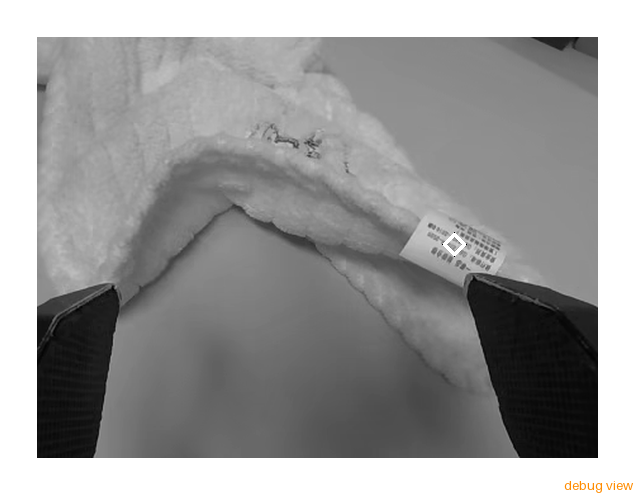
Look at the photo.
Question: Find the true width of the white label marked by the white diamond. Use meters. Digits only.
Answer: 0.017

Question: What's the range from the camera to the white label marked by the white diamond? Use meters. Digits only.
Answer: 0.141

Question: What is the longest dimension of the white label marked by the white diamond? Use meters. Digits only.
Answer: 0.025

